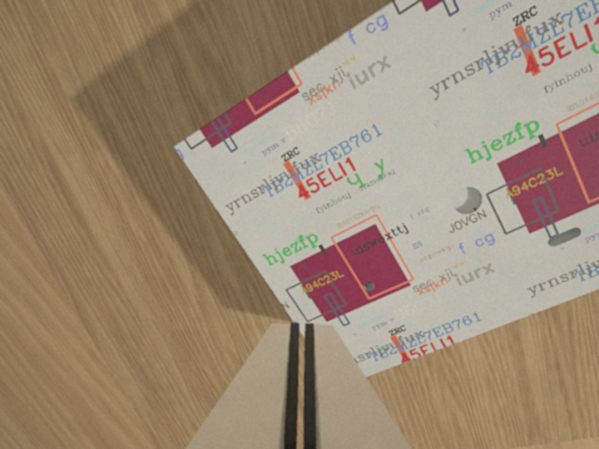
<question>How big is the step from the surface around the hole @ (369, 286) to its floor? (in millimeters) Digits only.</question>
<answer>7</answer>
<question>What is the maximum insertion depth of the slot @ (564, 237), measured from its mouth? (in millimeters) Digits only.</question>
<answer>4</answer>
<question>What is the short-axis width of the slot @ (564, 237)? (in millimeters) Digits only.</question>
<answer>5</answer>
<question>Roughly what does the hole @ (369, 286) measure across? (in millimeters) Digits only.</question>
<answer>4</answer>
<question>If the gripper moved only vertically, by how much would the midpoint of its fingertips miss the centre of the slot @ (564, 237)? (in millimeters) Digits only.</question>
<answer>94</answer>
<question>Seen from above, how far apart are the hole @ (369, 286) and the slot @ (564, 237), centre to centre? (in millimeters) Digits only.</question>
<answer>80</answer>
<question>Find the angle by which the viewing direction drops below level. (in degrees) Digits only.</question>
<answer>67</answer>
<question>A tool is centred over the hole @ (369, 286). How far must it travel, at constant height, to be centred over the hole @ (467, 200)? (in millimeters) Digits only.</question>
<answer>55</answer>
